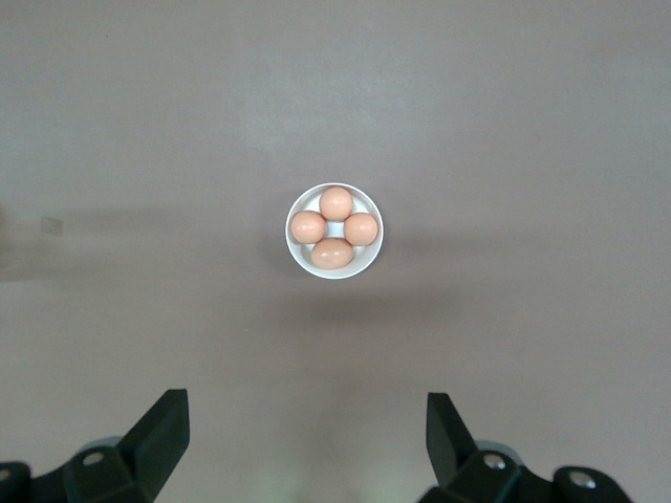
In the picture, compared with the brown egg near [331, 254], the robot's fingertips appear lower.
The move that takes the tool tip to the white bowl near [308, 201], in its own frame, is 23mm to the left, 84mm up and 369mm forward.
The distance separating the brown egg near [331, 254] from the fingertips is 347mm.
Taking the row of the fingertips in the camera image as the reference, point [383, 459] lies below it.
